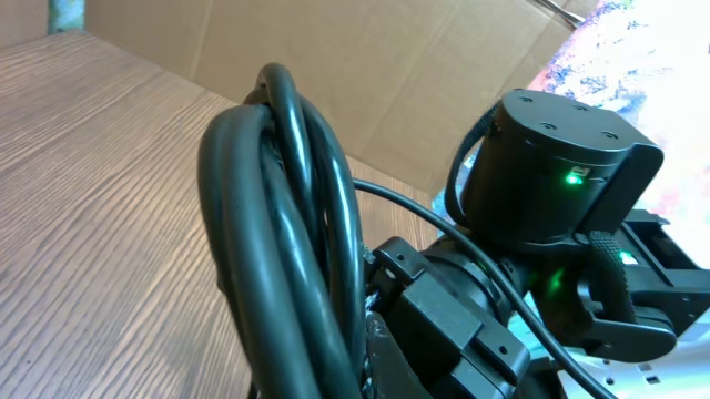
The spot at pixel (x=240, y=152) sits 6.6cm from the camera.
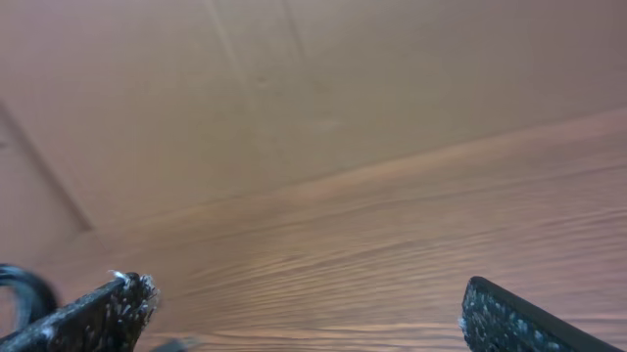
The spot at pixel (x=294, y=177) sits 69.5cm from the camera.
